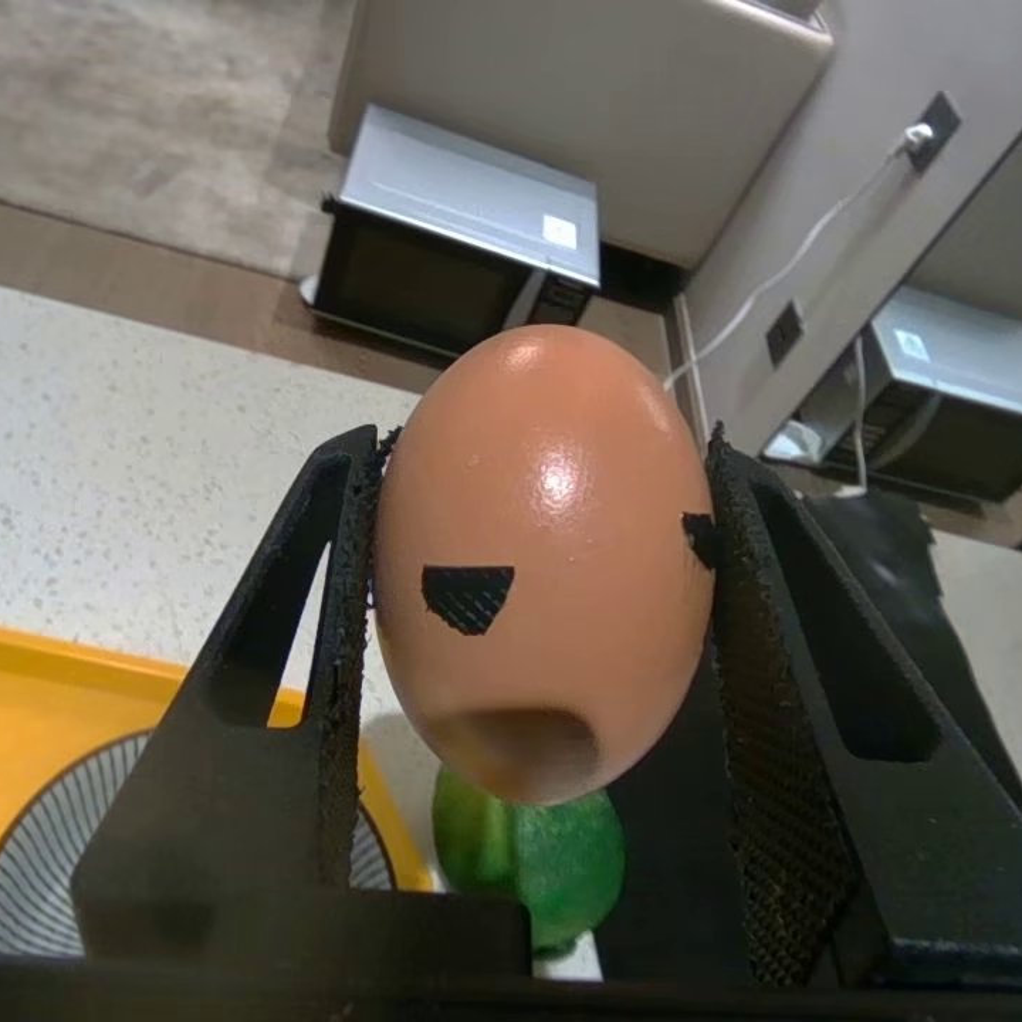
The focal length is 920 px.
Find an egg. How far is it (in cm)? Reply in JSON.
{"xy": [542, 559], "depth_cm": 9.2}
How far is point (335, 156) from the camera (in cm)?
204.5
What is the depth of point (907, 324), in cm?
188.7
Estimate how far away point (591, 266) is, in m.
1.638
